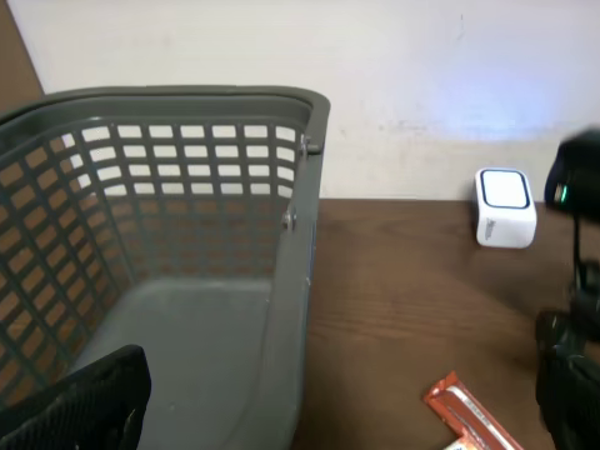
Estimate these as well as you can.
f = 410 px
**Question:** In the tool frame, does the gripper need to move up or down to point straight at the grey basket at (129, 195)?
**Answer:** Down.

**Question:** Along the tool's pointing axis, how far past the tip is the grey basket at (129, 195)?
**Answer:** 14.0 in.

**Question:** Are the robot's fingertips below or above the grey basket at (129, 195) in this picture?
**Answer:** Below.

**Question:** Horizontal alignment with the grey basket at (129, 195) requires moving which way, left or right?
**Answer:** Left.

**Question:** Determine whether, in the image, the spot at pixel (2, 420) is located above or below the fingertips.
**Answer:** Below.

